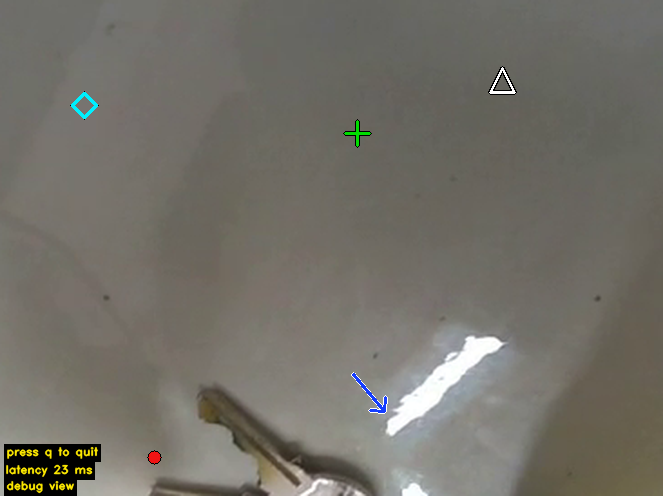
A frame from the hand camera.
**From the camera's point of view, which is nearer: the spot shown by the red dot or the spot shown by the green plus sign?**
spot shown by the green plus sign

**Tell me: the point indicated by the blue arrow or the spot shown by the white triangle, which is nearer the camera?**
spot shown by the white triangle

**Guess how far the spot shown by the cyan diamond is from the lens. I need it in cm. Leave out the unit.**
7.5

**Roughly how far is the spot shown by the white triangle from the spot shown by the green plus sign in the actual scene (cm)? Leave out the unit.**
1.5

